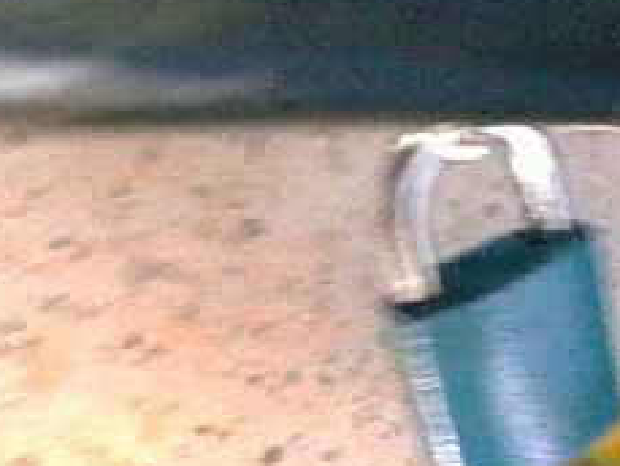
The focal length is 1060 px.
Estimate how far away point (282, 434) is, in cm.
16.4
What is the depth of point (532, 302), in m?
0.111
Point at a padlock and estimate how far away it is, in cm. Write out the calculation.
Pixel: (499, 353)
Edge pixels: (386, 331), (603, 282)
Size in the image = √((603 - 386)² + (331 - 282)²) = 222 px
Actual size ≈ 2.5 cm
Distance from the camera = focal length · actual size / size in the image = 1060 · 2.5 / 222 = 11.9 cm
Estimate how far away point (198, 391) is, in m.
0.147
